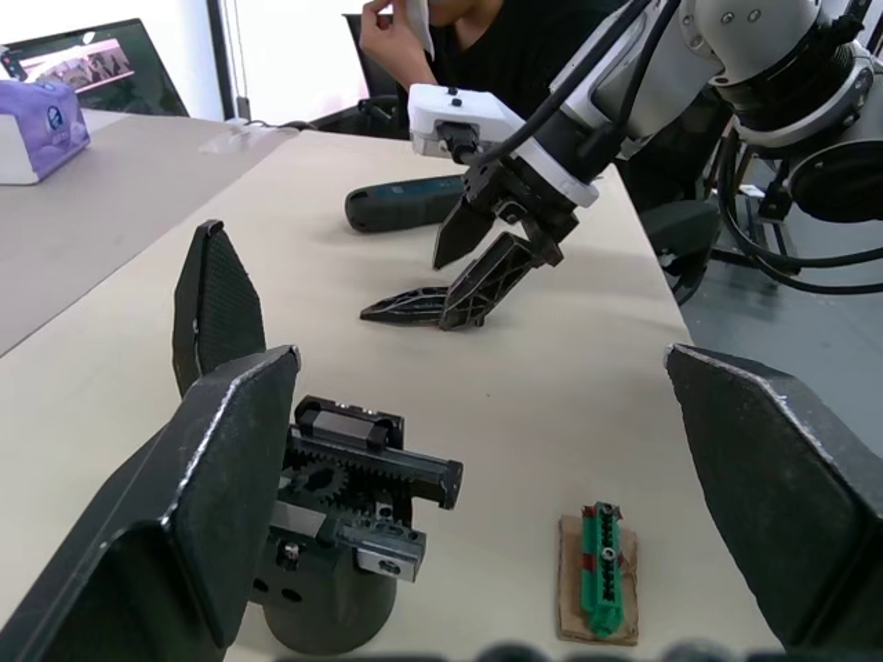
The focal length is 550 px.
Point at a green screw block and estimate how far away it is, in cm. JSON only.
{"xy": [602, 578], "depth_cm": 19.0}
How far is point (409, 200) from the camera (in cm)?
43.5
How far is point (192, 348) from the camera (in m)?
0.132
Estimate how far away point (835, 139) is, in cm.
27.1
